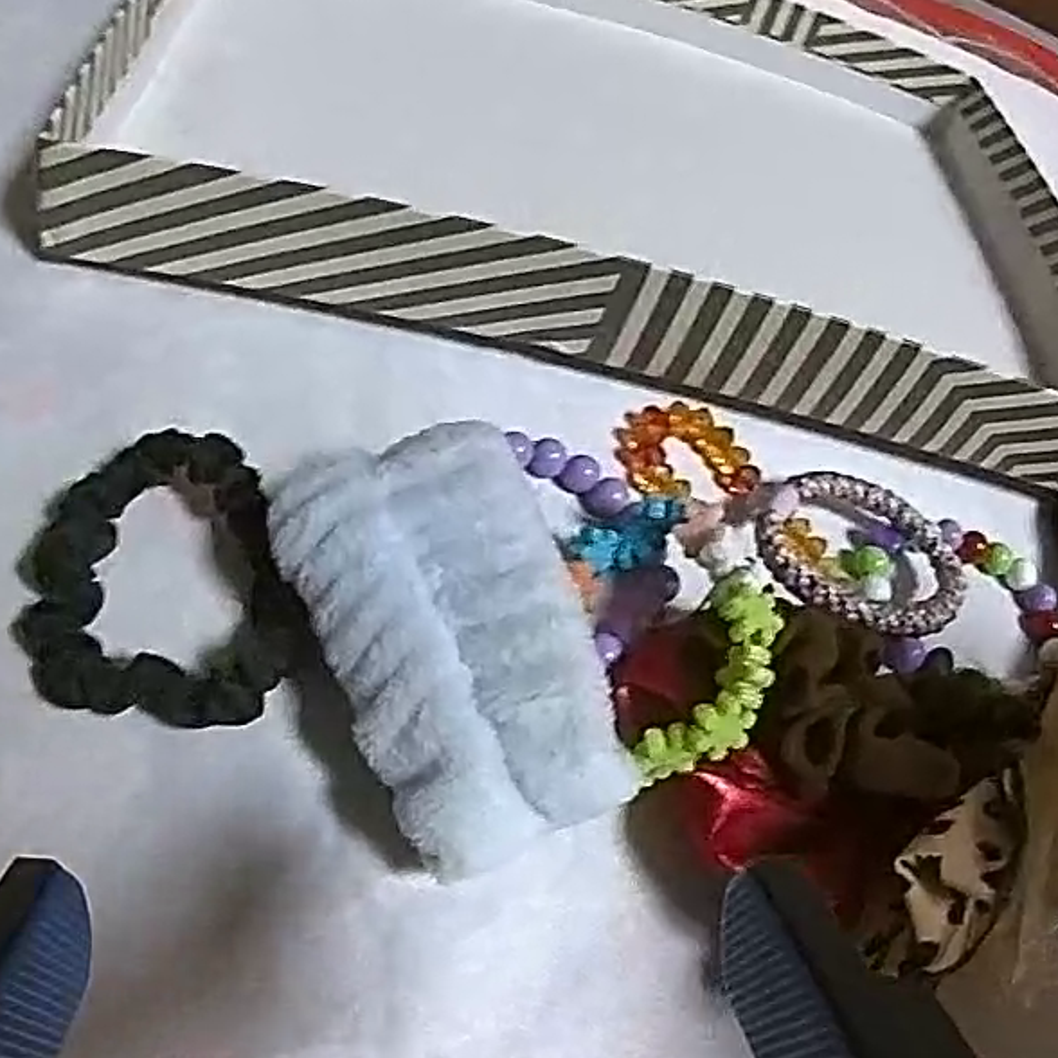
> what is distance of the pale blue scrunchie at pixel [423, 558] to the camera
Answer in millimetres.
200mm
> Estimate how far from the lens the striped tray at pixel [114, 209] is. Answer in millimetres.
257mm
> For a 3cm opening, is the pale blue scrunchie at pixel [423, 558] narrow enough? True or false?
False
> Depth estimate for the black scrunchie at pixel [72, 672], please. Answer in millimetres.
211mm
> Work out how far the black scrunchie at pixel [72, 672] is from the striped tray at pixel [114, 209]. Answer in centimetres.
12.0cm
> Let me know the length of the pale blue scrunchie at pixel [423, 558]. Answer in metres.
0.076m
